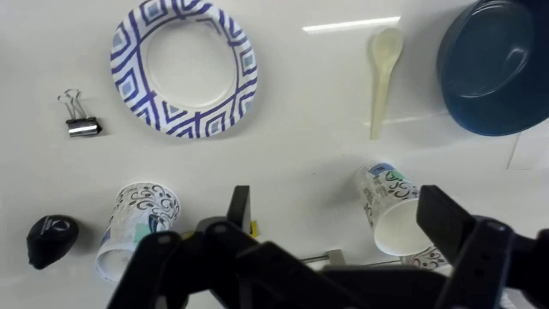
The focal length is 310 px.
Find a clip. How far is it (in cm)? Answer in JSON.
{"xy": [84, 127], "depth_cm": 37.3}
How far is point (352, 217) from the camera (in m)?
0.501
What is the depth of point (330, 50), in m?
0.371
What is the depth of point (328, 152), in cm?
43.8
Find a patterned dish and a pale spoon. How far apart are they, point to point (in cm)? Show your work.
Patterned dish: at (191, 64), depth ≈ 35.8 cm
Pale spoon: at (383, 77), depth ≈ 38.7 cm
Gap in the image plane ≈ 22.8 cm
Depth gap = 38.7 - 35.8 = 2.9 cm
Straight-line distance = sqrt(gap in the image plane^2 + depth gap^2) = sqrt(22.8^2 + 2.9^2) = 23.0 cm
